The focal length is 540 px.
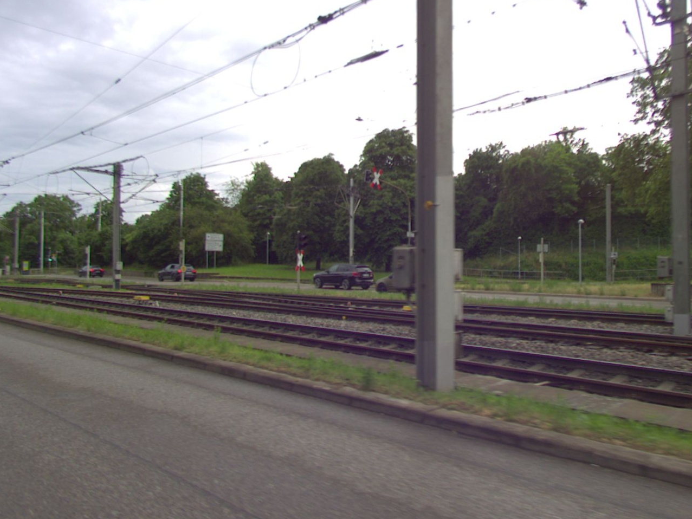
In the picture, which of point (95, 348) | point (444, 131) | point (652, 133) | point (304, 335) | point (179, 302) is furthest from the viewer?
point (652, 133)

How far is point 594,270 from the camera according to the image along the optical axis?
175ft

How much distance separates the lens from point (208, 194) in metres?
80.7

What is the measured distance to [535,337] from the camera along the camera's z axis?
438 inches

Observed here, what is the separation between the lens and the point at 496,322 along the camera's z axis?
1515 centimetres

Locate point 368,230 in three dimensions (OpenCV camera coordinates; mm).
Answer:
(2290, -2793, 53256)

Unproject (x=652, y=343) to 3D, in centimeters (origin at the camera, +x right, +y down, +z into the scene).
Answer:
(564, 150, 948)

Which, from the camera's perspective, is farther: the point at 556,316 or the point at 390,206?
the point at 390,206

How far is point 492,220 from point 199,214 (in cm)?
3415

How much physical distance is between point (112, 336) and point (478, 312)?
10790 mm

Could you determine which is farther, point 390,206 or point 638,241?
point 638,241

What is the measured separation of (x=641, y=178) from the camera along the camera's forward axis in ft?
105

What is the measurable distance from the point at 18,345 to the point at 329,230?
44294 mm

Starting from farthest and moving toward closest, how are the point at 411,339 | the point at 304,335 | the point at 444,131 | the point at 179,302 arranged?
the point at 179,302 → the point at 304,335 → the point at 411,339 → the point at 444,131

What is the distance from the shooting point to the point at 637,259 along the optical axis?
53465mm

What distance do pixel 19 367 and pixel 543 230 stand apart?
184 ft

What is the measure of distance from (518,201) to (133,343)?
51308mm

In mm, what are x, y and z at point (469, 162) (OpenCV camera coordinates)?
(14899, -11367, 63821)

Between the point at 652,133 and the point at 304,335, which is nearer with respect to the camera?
the point at 304,335

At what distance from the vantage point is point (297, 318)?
17.3 m

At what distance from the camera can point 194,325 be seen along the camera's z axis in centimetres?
1440

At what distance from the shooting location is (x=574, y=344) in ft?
34.2

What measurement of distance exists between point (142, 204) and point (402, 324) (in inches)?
1109
